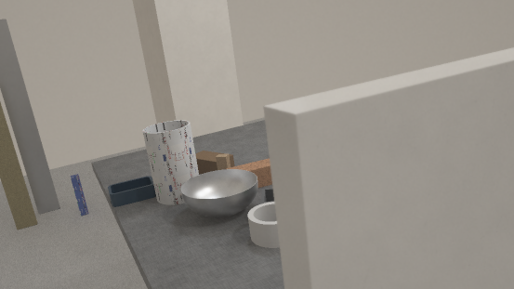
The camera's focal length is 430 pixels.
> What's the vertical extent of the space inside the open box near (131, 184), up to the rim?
2.8 centimeters
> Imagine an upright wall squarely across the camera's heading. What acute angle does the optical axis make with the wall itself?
74°
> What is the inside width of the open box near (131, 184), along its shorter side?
6.7 centimeters
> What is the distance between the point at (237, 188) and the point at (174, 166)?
15.7 centimeters
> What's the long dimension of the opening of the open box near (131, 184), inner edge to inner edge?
10.3 centimeters
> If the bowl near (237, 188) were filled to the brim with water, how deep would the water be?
6.6 centimeters
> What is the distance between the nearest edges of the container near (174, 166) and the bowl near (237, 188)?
3.0 centimeters
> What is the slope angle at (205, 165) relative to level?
89°
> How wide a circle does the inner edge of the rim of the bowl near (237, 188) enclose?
16.8 centimeters
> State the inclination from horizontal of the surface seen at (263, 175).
90°
